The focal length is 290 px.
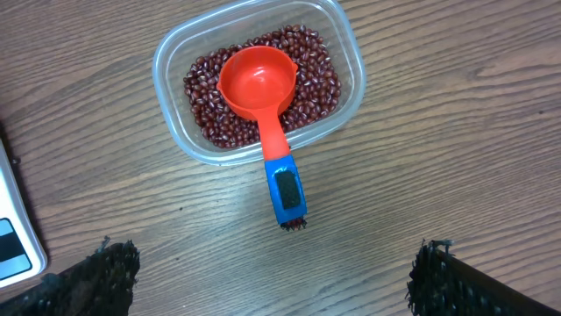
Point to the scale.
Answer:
(13, 232)

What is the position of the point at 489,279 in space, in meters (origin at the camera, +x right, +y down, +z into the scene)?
(0.052, 0.030, 0.070)

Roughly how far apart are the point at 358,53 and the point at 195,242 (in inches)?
9.13

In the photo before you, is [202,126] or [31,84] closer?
[202,126]

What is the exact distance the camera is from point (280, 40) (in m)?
0.256

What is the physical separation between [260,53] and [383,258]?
232 millimetres

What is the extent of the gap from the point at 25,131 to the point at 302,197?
0.294 m

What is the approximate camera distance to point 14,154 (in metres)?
0.287

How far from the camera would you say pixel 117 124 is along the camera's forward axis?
0.289m

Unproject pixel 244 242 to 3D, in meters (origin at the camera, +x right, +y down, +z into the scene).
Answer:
(-0.034, 0.087, 0.288)

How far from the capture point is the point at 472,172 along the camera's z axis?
29.1 cm

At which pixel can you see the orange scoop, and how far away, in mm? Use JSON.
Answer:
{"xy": [256, 81], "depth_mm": 257}

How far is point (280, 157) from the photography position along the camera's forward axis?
20.7 centimetres

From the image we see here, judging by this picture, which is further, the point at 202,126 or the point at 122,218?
the point at 122,218

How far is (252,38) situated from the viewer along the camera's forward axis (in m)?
0.257

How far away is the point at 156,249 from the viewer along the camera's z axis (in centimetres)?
28.8

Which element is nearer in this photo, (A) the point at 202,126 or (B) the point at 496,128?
(A) the point at 202,126

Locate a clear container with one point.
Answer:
(348, 44)

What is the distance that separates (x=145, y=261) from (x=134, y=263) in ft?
0.737

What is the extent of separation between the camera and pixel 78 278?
0.068m
